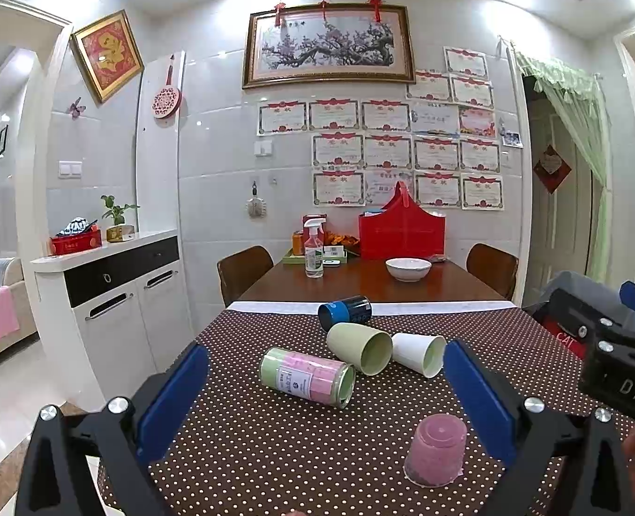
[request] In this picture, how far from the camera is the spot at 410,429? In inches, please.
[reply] The depth of the spot at 410,429 is 13.0 inches.
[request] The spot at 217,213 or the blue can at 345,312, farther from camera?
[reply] Out of the spot at 217,213 and the blue can at 345,312, the one further from the camera is the spot at 217,213.
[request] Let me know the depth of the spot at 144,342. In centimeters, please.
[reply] The camera sees the spot at 144,342 at a depth of 127.3 centimeters.
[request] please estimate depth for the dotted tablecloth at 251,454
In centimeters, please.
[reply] Looking through the camera, the dotted tablecloth at 251,454 is about 29.3 centimeters away.
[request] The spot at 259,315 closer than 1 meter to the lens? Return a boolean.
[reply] true
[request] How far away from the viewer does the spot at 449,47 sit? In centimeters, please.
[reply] Seen from the camera, the spot at 449,47 lies at a depth of 122.7 centimeters.
